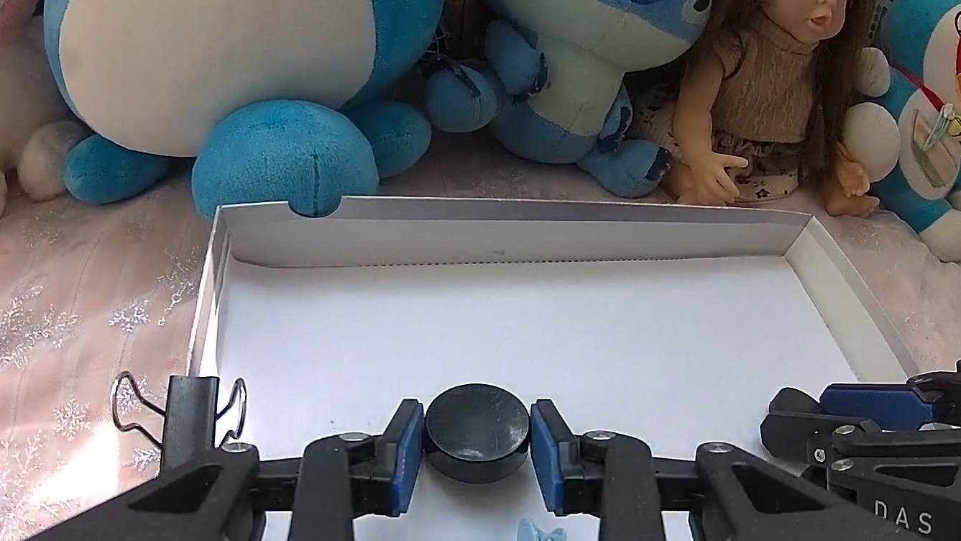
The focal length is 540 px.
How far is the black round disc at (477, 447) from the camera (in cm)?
16.2
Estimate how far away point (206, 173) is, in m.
0.19
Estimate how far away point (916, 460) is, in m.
0.10
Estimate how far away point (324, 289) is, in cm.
20.7
